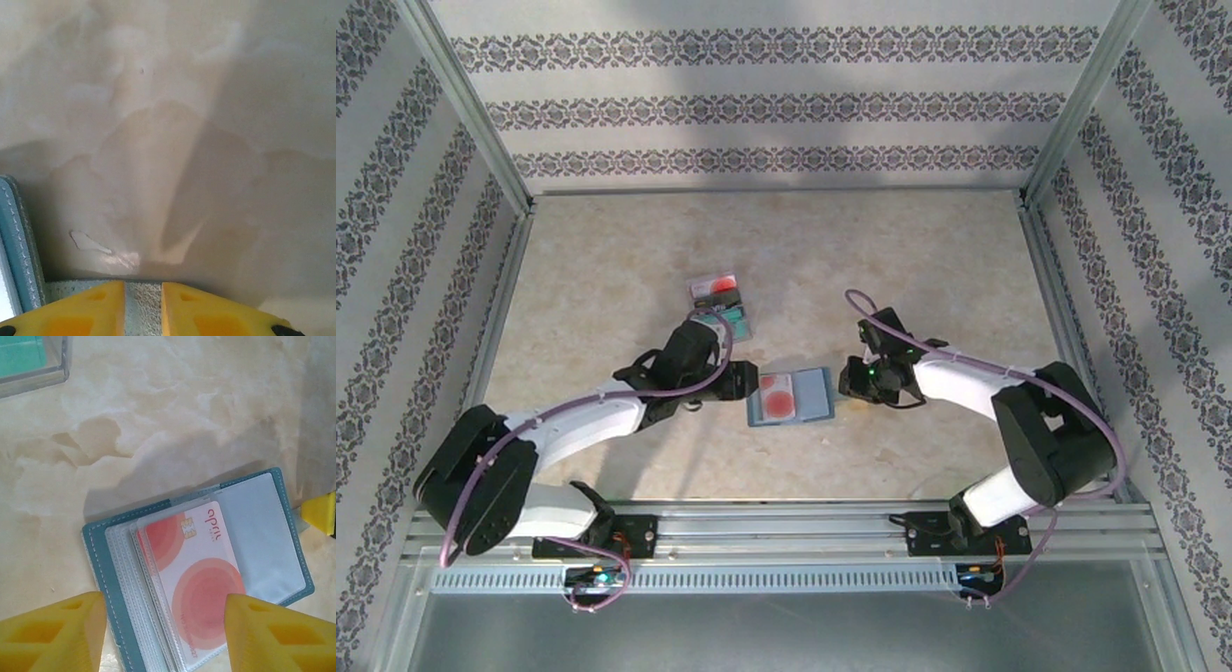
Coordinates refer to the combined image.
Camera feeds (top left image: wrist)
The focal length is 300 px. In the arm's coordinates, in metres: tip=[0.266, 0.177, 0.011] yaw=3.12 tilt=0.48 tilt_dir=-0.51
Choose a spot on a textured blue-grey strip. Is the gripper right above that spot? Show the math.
Textured blue-grey strip: at (145, 297)
Spot straight below the gripper: (151, 289)
Gap right in the image ≈ -0.002 m
Gap up in the image ≈ -0.003 m
Image right, in the arm's axes = (cos(yaw), sin(yaw)) = (cos(3.12), sin(3.12)) = (-1.000, 0.022)
Image up, in the arm's axes = (-sin(yaw), cos(yaw)) = (-0.022, -1.000)
Move = gap right · image right + gap up · image up = -0.002 · (-1.000, 0.022) + (-0.003) · (-0.022, -1.000) = (0.002, 0.003) m
New position = tip + move = (0.266, 0.177) + (0.002, 0.003) = (0.268, 0.180) m
Length of the move = √(0.002² + 0.003²) = 0.004 m
Lined up (within 0.02 m)? 0.004 < 0.02, so yes
